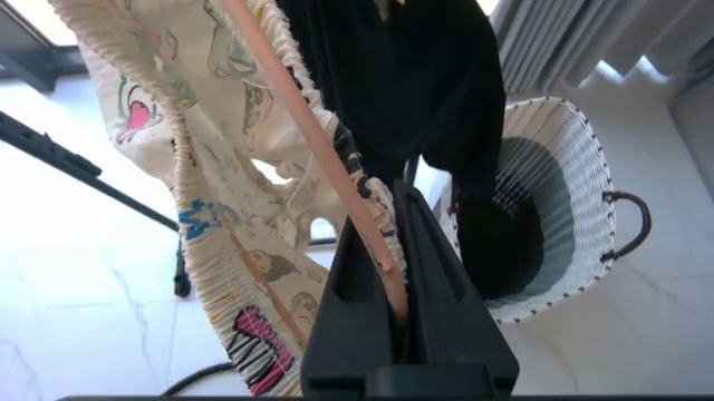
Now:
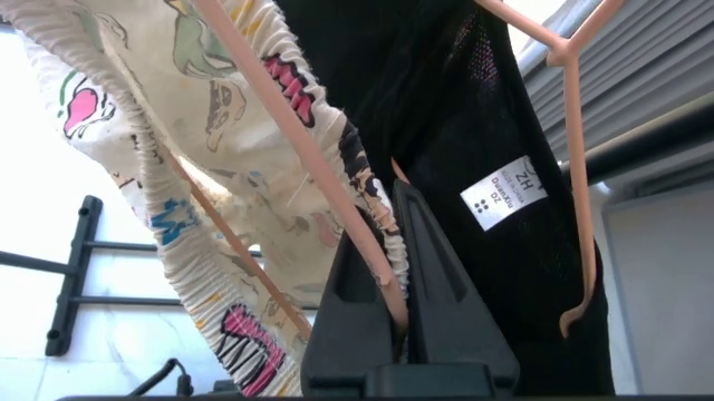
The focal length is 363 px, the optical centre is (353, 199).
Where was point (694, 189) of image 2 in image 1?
out of view
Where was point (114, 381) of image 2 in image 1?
hidden
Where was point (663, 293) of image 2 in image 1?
out of view
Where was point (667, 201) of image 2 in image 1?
out of view
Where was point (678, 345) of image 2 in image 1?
out of view
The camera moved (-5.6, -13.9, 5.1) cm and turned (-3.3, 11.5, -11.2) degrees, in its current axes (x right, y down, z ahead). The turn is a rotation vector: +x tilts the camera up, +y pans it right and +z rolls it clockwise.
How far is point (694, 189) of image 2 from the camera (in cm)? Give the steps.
In image 1: out of view, so can't triangulate
Depth by eye: about 105.0 cm
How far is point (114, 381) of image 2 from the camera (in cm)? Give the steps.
In image 1: hidden, so can't triangulate
Depth by eye: about 85.7 cm
